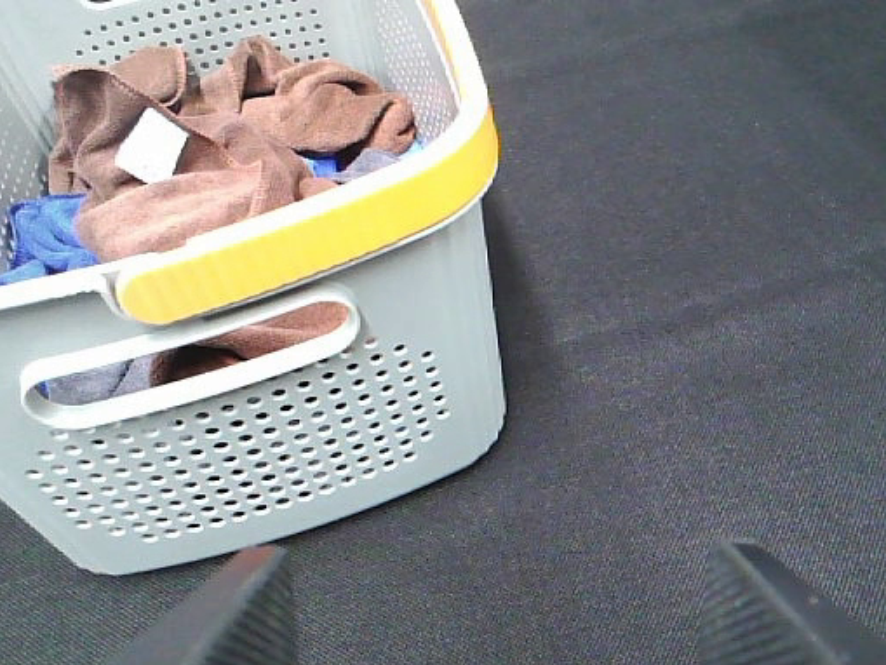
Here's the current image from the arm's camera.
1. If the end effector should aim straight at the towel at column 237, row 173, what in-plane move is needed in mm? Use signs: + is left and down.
[+129, -13]
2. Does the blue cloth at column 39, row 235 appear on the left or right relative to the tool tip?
left
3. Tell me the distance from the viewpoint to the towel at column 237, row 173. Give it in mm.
451
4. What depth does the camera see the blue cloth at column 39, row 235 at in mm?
477
